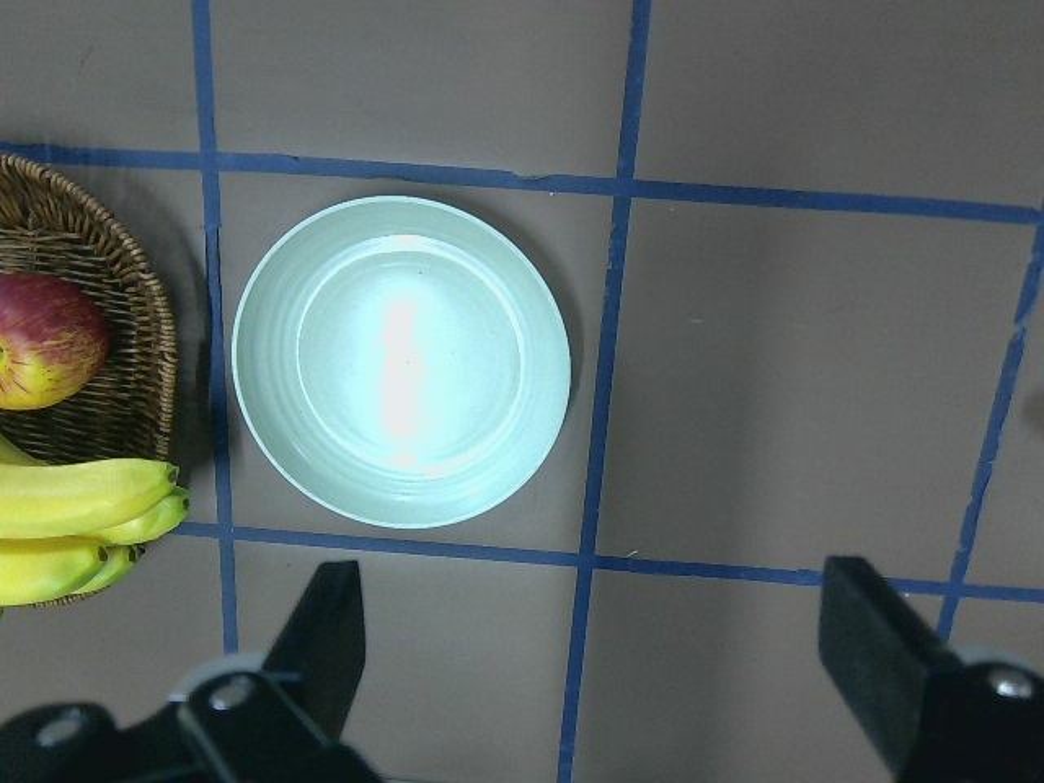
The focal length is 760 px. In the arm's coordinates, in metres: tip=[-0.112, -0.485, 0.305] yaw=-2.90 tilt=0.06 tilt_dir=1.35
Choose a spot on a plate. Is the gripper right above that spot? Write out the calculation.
Plate: at (400, 346)
Going straight down, the gripper lands at: (578, 323)
Gap right in the picture ≈ -0.106 m
Gap up in the picture ≈ -0.012 m
Picture right, in the arm's axes = (cos(yaw), sin(yaw)) = (cos(-2.90), sin(-2.90)) = (-0.971, -0.239)
Picture up, in the arm's axes = (-sin(yaw), cos(yaw)) = (0.239, -0.971)
Move = gap right × picture right + gap up × picture up = -0.106 × (-0.971, -0.239) + (-0.012) × (0.239, -0.971) = (0.100, 0.037) m
Goal = tip + move = (-0.112, -0.485) + (0.100, 0.037) = (-0.012, -0.448) m
Length of the move = √(0.100² + 0.037²) = 0.107 m
Lined up (within 0.02 m)? 0.107 ≥ 0.02, so no
